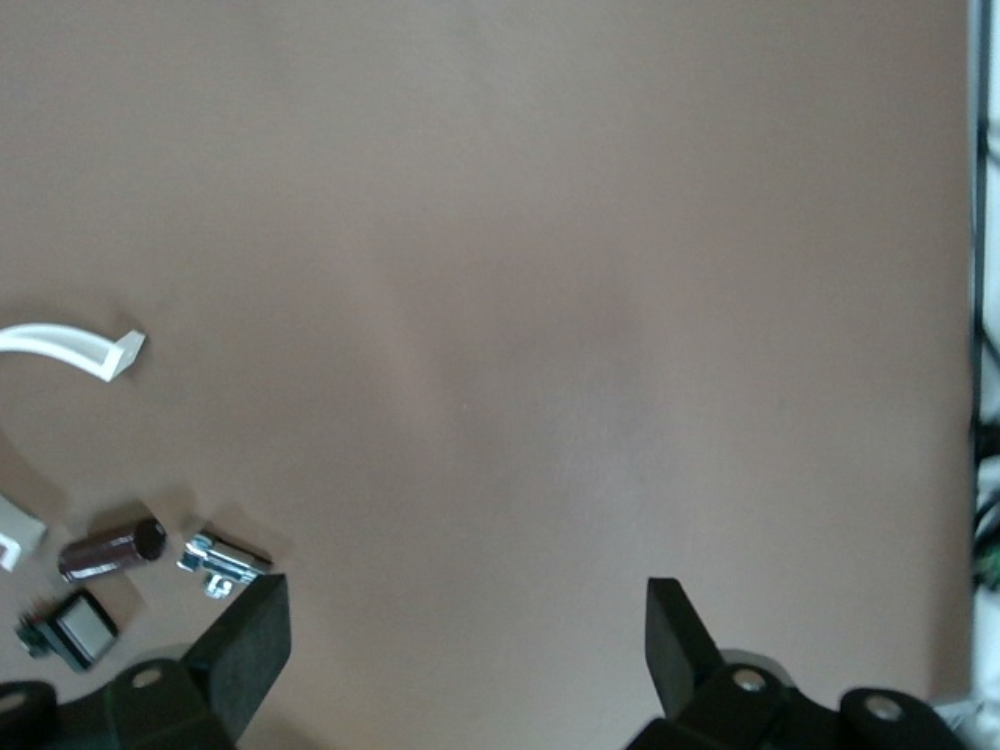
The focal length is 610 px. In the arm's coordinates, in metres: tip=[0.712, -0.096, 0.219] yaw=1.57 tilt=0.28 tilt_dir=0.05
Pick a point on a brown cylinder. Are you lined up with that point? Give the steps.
Brown cylinder: pixel (136, 542)
Where the gripper would land: (482, 351)
Gap right in the image: about -0.235 m
Gap up in the image: about -0.123 m
Image right, in the arm's axes = (cos(yaw), sin(yaw)) = (cos(1.57), sin(1.57)) = (0.001, 1.000)
Image up, in the arm's axes = (-sin(yaw), cos(yaw)) = (-1.000, 0.001)
Move = gap right * image right + gap up * image up = -0.235 * (0.001, 1.000) + (-0.123) * (-1.000, 0.001) = (0.123, -0.235) m
New position = tip + move = (0.712, -0.096) + (0.123, -0.235) = (0.835, -0.331) m
Distance to move = sqrt(0.123^2 + (-0.235)^2) = 0.265 m
Lined up (within 0.02 m)? 0.265 >= 0.02, so no
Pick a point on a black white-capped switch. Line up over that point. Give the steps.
Black white-capped switch: pixel (74, 628)
Where the gripper would land: (482, 351)
Gap right in the image: about -0.301 m
Gap up in the image: about -0.198 m
Image right, in the arm's axes = (cos(yaw), sin(yaw)) = (cos(1.57), sin(1.57)) = (0.001, 1.000)
Image up, in the arm's axes = (-sin(yaw), cos(yaw)) = (-1.000, 0.001)
Move = gap right * image right + gap up * image up = -0.301 * (0.001, 1.000) + (-0.198) * (-1.000, 0.001) = (0.198, -0.301) m
New position = tip + move = (0.712, -0.096) + (0.198, -0.301) = (0.910, -0.397) m
Distance to move = sqrt(0.198^2 + (-0.301)^2) = 0.360 m
Lined up to begin with (within 0.02 m)? 0.360 >= 0.02, so no
